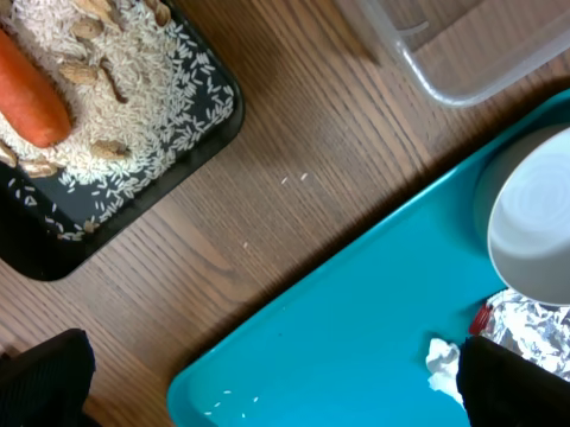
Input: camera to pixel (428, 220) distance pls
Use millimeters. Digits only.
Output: 275
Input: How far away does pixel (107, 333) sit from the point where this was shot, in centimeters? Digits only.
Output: 31.0
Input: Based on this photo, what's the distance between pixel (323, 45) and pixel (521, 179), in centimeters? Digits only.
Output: 15.9
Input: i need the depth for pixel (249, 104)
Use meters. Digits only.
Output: 0.246
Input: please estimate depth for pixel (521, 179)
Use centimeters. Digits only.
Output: 26.0
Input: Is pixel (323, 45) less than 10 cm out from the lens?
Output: nope
